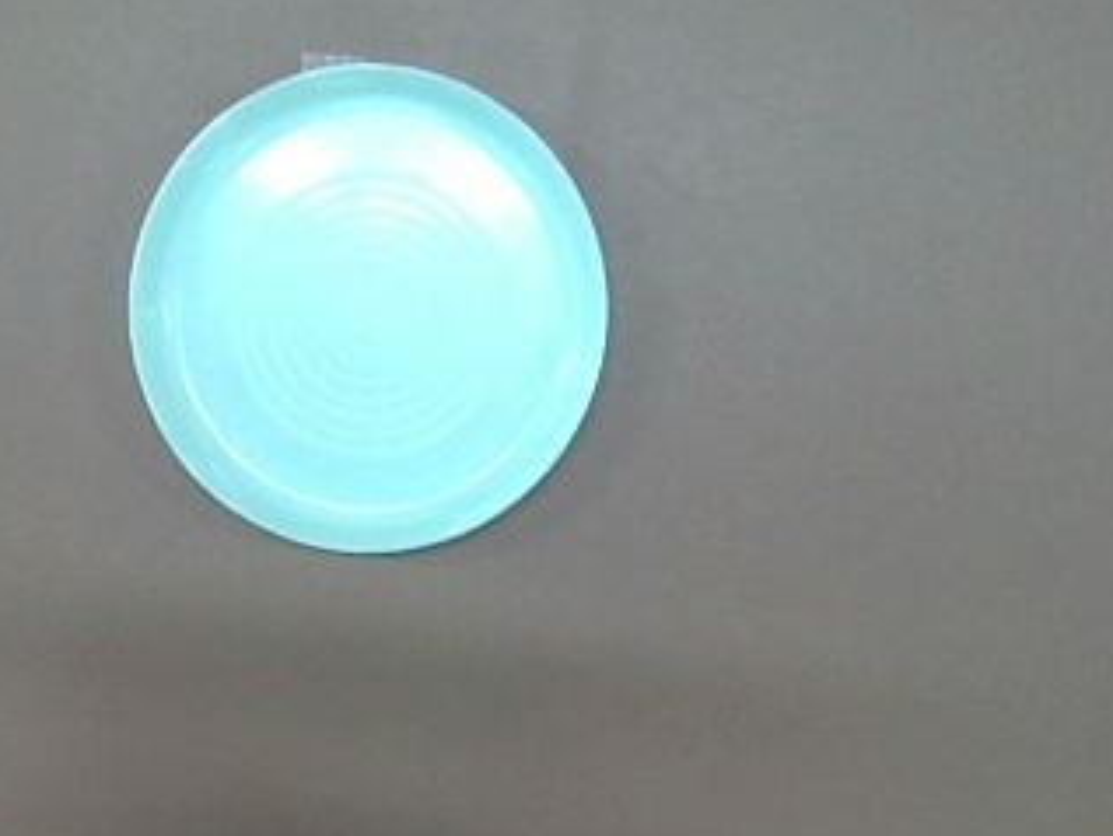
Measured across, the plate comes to 18.4 centimeters.
